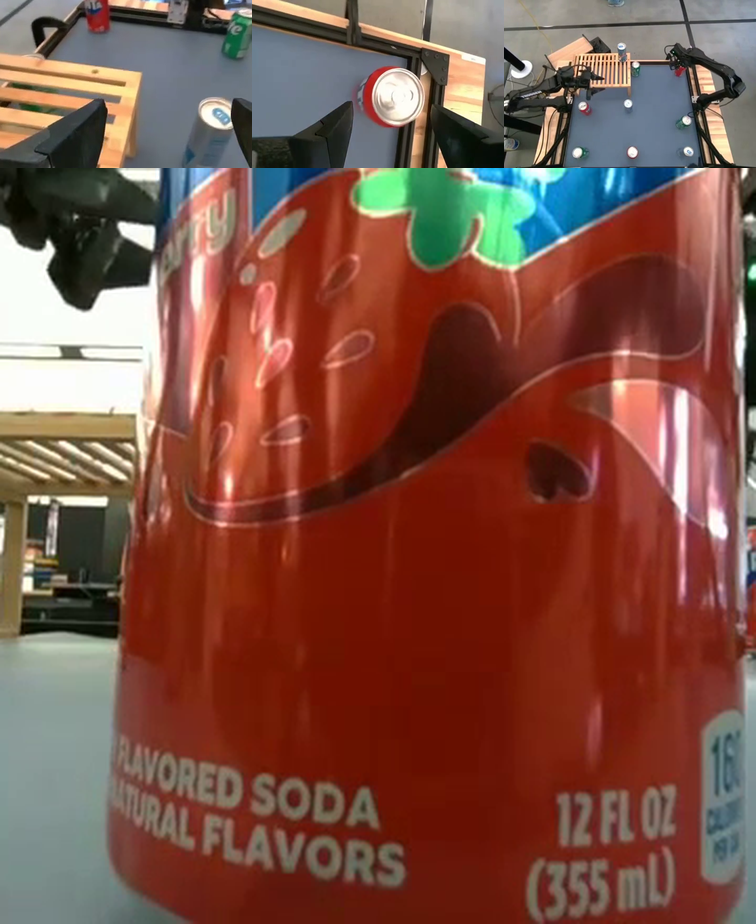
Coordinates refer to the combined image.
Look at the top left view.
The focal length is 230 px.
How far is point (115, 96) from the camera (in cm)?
25.7
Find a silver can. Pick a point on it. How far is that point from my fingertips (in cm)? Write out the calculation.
Where the fingertips would meet: at (169, 110), depth ~ 11.0 cm
Silver can: at (206, 139), depth ~ 29.0 cm
Ahead = object depth - fingertip depth = 29.0 - 11.0 = 18.0 cm
Right of the fingertips ~ 6.4 cm
Down from the fingertips ~ 6.8 cm
Distance = sqrt(ahead**2 + right**2 + down**2) = sqrt(18.0**2 + 6.4**2 + 6.8**2) = 20.3 cm
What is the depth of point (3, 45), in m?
2.022
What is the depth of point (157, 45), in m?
0.664
